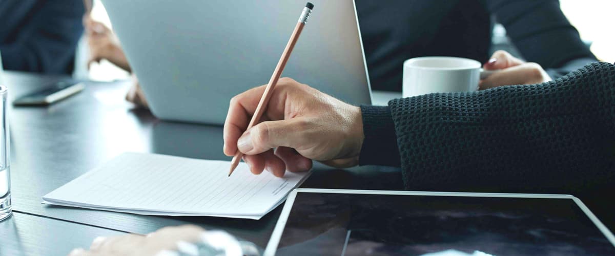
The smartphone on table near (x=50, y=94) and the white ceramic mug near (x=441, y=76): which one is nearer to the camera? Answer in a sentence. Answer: Between the smartphone on table near (x=50, y=94) and the white ceramic mug near (x=441, y=76), the one that comes first in depth is the white ceramic mug.
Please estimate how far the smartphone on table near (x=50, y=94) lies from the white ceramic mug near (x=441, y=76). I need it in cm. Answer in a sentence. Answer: A straight line from the smartphone on table near (x=50, y=94) to the white ceramic mug near (x=441, y=76) would be 54.8 cm long.
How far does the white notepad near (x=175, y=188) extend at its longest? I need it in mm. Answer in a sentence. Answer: The longest side of the white notepad near (x=175, y=188) is approximately 233 mm.
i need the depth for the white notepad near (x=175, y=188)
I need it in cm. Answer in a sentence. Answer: Along the camera's viewing axis, the white notepad near (x=175, y=188) is 76.0 cm out.
